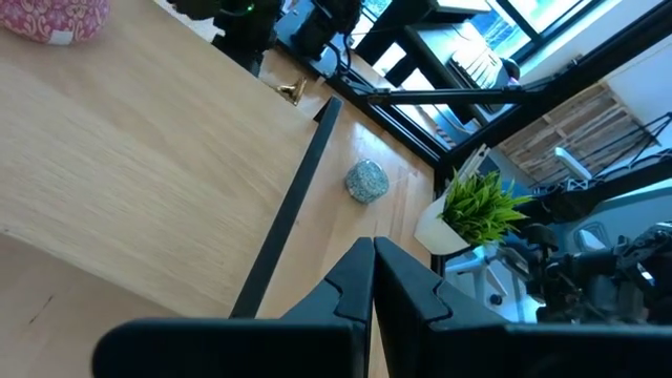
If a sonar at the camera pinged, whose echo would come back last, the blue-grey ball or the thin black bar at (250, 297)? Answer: the blue-grey ball
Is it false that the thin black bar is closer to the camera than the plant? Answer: no
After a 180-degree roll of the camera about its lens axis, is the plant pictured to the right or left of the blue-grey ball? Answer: left
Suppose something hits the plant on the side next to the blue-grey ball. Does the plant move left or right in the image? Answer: right
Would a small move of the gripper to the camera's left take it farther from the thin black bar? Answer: no
